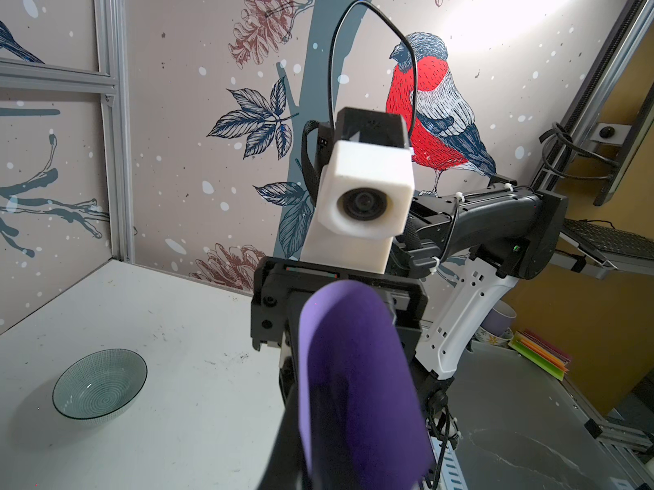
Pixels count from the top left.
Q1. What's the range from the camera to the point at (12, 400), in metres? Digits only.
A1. 0.399

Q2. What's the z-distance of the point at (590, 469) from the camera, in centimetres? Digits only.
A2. 58.3

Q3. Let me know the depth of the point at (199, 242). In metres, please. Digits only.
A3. 0.776

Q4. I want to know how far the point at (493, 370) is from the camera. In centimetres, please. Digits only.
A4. 76.3

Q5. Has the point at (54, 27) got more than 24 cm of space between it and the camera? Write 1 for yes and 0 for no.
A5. 1

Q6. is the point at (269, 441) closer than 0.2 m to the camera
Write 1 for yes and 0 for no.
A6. 0

